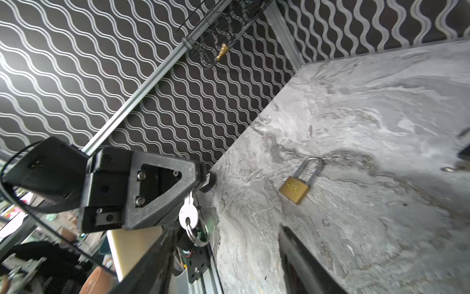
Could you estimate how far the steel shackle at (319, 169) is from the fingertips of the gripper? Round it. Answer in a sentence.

Distance from the claw tips to the steel shackle at (319, 169) is estimated at 36 centimeters.

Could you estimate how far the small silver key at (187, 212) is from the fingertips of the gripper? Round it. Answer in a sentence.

Distance from the claw tips to the small silver key at (187, 212) is estimated at 5 centimeters.

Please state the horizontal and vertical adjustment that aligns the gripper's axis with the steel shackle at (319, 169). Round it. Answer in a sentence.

The sideways and vertical offset from the gripper's axis to the steel shackle at (319, 169) is 22 centimeters right and 13 centimeters down.

